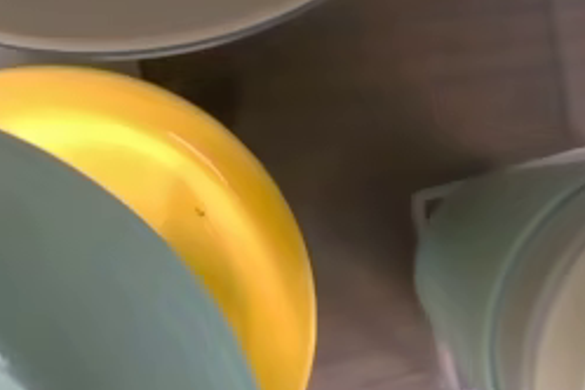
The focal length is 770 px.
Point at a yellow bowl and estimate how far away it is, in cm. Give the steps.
Location: (212, 233)
Opposite edges: (26, 69), (313, 349)
Size in pixels = √((313 − 26)² + (349 − 69)²) = 401 px
Actual size ≈ 9.0 cm
Distance = focal length × actual size / size in pixels = 770 × 9.0 / 401 = 17.3 cm
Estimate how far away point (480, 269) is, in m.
0.173
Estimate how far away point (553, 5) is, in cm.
24.8
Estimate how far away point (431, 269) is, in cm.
23.0
